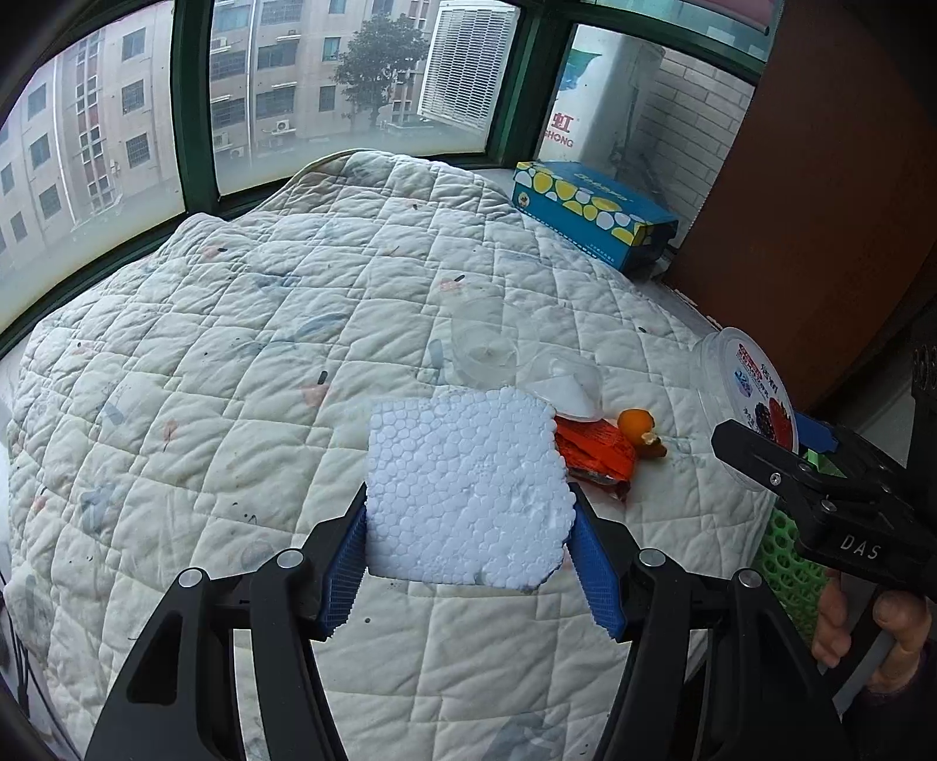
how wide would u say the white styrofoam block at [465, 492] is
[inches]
It measures about 2.4 in.
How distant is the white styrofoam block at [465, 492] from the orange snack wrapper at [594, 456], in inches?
I get 5.8 in.
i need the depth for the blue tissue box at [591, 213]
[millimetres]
Maybe 420 mm.
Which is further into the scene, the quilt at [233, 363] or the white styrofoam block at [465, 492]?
The quilt, it's more distant.
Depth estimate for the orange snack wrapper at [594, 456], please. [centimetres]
22.5 cm from the camera.
